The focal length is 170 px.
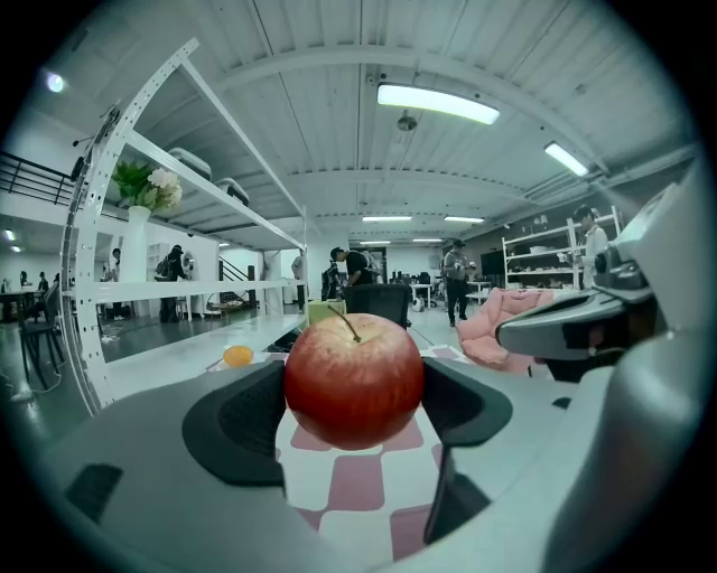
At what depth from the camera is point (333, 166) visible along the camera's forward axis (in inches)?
97.62

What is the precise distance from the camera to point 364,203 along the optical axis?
3.991 meters

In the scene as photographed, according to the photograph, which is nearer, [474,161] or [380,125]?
[380,125]

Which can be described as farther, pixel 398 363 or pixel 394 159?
pixel 394 159

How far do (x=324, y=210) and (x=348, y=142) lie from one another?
97.13 inches

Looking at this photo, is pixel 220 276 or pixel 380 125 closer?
pixel 380 125

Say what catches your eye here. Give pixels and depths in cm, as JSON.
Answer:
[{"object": "apple", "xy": [353, 381], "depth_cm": 6.0}]

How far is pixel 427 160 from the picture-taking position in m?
2.331

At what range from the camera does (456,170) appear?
253.9 cm

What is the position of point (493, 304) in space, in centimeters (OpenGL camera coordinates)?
(133.8, -22.6, -140.0)

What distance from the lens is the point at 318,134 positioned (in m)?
1.753

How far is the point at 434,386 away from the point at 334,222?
16.489 feet

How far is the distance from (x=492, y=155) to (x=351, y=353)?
140.79 inches

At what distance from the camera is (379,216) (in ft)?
13.104

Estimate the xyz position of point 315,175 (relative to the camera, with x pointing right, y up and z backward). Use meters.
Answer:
(-0.738, 1.857, -2.585)

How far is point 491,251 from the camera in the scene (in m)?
4.788

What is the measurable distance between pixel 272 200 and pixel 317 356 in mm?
1881

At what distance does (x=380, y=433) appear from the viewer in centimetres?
6.1
